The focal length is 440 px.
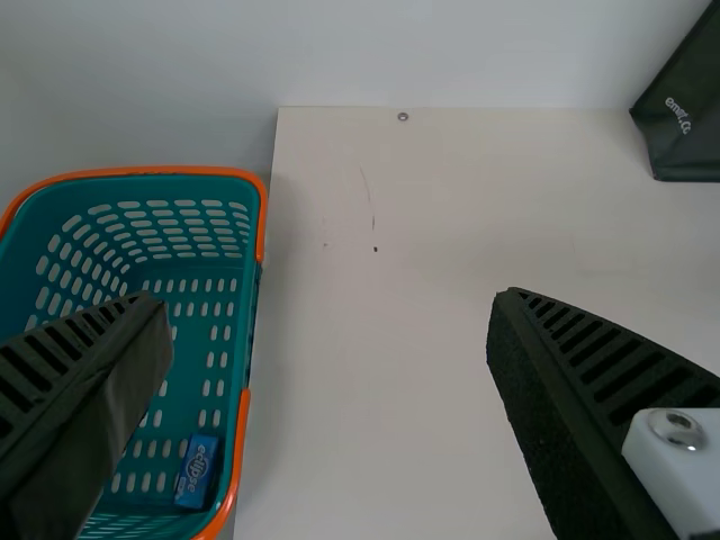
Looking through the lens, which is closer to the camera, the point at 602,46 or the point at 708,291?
the point at 708,291

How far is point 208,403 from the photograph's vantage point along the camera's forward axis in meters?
0.56

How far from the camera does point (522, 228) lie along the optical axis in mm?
514

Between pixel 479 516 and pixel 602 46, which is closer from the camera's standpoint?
pixel 479 516

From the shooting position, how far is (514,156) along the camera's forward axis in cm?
56.5

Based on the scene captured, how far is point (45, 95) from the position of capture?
0.58 m

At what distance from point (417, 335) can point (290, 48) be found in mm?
371

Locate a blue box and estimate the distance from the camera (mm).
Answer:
[197, 470], 500 mm

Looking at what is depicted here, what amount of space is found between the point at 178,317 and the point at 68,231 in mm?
176

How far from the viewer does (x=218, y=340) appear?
1.952 ft

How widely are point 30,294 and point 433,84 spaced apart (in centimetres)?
53.1

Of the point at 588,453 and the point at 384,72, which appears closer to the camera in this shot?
the point at 588,453

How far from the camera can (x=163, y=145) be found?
668 millimetres

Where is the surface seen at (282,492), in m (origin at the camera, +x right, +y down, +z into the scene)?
(-0.069, 0.203, 0.388)

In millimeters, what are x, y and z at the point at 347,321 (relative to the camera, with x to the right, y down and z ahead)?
(-14, 61, 462)

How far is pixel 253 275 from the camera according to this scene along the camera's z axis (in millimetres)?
417

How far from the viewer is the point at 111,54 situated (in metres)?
0.53

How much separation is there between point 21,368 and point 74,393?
15mm
